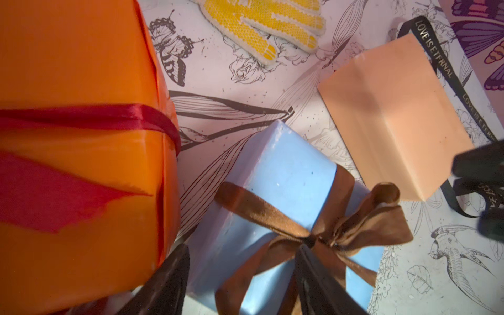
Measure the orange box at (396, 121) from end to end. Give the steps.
Real size ≈ 16.4 cm
Edges: (361, 53), (433, 192)
Size in the image = √((433 - 361)² + (192 - 53)²) = 157 px
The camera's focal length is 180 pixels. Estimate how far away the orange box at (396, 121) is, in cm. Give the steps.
Depth = focal length · real size / size in the image = 180 · 16.4 / 157 = 18.8 cm
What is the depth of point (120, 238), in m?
0.070
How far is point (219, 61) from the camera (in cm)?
22.2
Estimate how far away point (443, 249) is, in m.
0.266
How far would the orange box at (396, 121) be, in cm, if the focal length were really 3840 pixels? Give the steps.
Depth = focal length · real size / size in the image = 3840 · 16.4 / 157 = 401.1 cm
